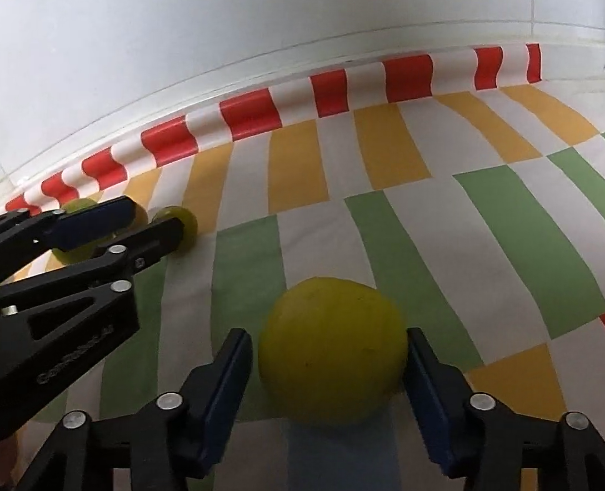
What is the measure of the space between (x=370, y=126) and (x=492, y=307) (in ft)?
0.554

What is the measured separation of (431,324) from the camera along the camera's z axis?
13.1cm

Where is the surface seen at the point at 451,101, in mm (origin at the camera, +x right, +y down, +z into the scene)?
(123, -121, 249)

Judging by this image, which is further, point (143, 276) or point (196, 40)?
point (196, 40)

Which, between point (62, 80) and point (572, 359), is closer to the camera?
point (572, 359)

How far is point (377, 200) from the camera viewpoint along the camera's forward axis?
0.621 ft

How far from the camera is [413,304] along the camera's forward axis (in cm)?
14.0

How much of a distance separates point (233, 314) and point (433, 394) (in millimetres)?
106

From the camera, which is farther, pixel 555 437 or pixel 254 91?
pixel 254 91

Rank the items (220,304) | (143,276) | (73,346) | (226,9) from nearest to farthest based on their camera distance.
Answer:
(73,346)
(220,304)
(143,276)
(226,9)

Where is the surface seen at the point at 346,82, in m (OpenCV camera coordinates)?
(0.033, -0.129, 0.249)

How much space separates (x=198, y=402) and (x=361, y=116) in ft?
0.796

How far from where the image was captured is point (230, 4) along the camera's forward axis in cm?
21.6

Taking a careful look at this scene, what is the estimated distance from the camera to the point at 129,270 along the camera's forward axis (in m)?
0.124

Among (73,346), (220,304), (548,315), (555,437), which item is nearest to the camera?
(555,437)

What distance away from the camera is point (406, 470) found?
0.312 feet

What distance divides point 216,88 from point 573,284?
0.286 metres

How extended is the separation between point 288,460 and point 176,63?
0.288 metres

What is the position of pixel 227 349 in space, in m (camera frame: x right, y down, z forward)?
(-0.024, 0.033, 0.103)

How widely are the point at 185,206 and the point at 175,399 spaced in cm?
17.6

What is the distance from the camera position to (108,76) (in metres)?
0.240

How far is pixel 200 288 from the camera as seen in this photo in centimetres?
17.6

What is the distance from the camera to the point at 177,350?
153 mm
